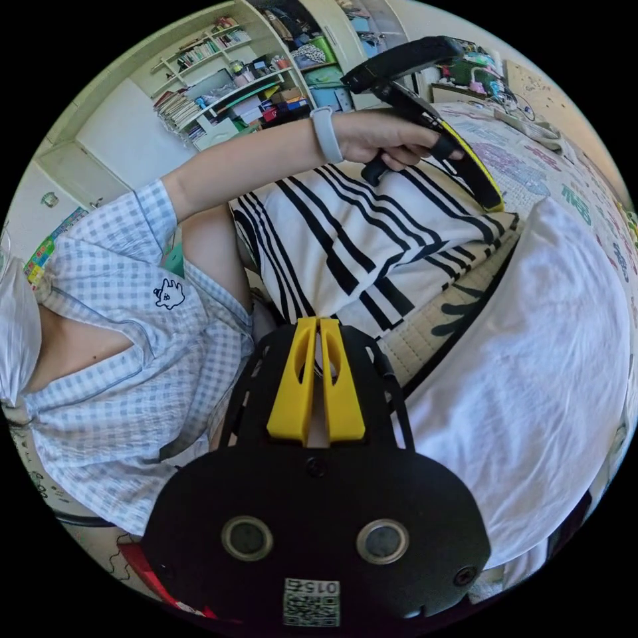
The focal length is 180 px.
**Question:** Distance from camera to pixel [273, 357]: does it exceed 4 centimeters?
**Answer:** yes

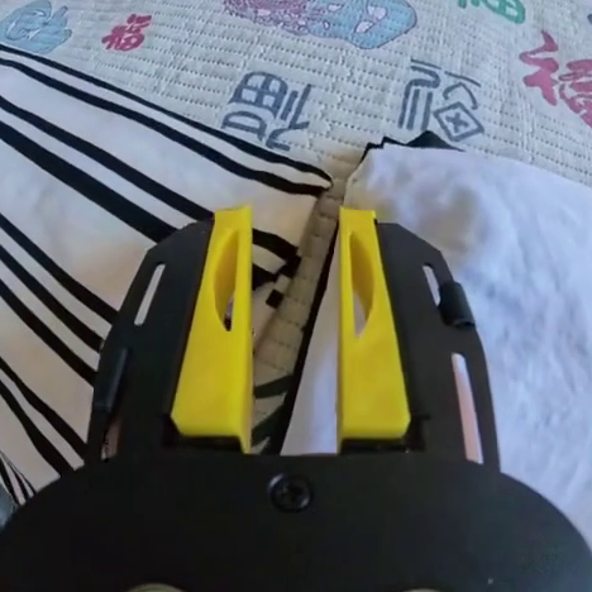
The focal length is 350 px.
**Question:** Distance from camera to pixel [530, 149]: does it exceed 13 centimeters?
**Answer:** yes

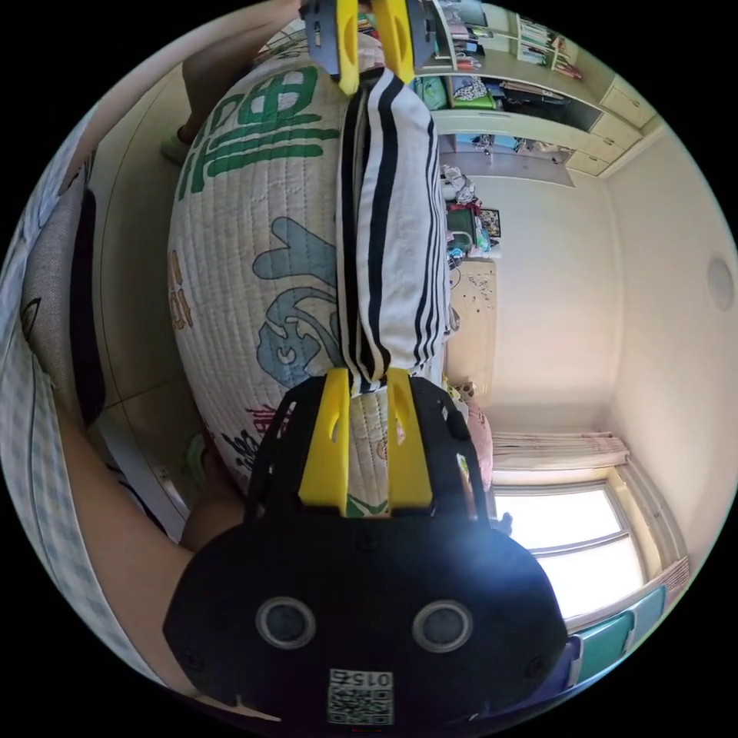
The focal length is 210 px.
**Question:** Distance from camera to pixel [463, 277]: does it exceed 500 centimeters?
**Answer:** no

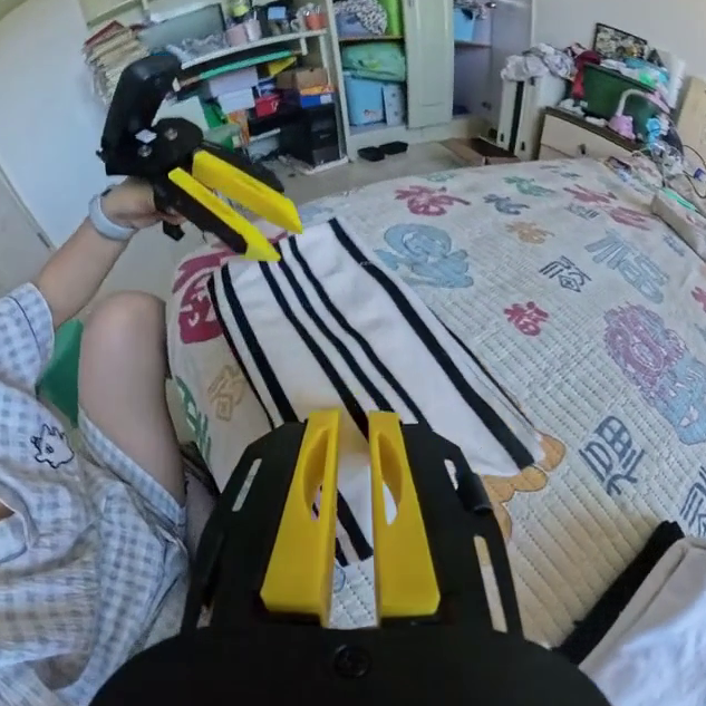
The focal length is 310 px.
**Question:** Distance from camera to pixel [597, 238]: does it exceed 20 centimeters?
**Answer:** yes

